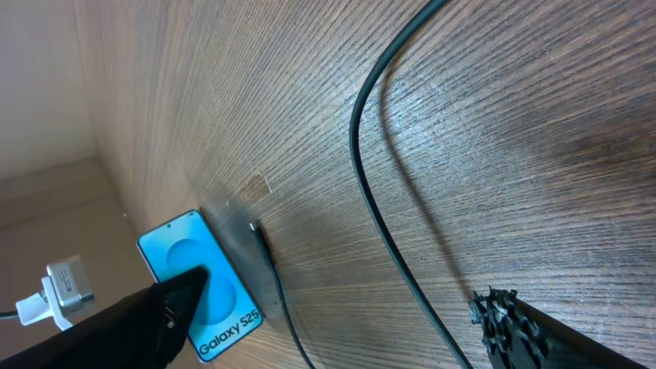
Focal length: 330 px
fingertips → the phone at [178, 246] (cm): 28.6
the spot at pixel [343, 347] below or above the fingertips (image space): below
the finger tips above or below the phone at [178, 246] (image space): below
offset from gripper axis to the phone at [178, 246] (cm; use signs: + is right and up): (-15.0, -12.7)
